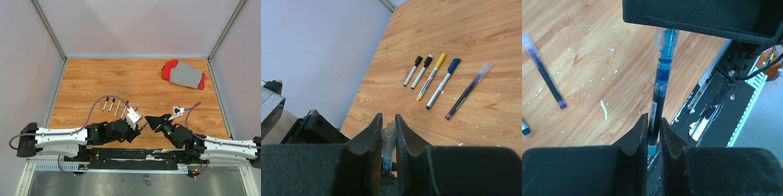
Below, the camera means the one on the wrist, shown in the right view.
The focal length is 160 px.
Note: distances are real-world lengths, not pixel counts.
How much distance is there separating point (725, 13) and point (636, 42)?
24.7cm

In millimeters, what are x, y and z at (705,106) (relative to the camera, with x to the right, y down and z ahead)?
(100, 14, 317)

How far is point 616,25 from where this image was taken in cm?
30.5

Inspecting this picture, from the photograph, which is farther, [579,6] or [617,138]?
[579,6]

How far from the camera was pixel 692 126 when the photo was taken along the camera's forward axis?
0.304m

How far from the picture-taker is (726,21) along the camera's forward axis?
0.273 ft

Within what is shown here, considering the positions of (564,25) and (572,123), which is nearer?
(572,123)

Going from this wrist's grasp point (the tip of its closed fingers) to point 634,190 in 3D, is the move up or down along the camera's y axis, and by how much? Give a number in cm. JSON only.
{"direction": "down", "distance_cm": 2.2}

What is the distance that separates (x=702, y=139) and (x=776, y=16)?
0.837ft

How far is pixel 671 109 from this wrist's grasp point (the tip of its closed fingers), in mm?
155

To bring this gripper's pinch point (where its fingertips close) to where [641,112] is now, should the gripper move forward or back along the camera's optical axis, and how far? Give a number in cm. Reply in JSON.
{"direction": "forward", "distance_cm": 13.8}

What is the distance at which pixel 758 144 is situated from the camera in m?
0.327

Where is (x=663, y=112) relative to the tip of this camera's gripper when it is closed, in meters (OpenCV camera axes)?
(0.017, 0.006, 0.147)

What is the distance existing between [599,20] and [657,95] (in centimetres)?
26.1

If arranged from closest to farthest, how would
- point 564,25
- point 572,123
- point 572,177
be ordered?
point 572,177 → point 572,123 → point 564,25

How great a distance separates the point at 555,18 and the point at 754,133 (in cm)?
44.6

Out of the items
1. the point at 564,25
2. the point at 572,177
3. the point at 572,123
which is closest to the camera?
the point at 572,177

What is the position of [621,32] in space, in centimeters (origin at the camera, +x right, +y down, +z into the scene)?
(-6.4, -12.8, 30.5)

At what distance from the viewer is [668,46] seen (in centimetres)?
9.3

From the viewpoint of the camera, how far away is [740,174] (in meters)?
0.030

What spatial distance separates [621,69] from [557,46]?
0.381ft

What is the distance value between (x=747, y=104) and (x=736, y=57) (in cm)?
10.5

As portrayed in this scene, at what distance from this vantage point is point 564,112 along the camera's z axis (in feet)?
0.852

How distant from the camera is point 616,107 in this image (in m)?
0.280

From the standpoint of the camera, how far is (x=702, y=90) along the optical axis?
32.2 cm

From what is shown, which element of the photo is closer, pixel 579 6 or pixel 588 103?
pixel 588 103

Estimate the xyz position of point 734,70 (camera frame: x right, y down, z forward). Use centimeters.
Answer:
(16.6, -6.0, 33.3)
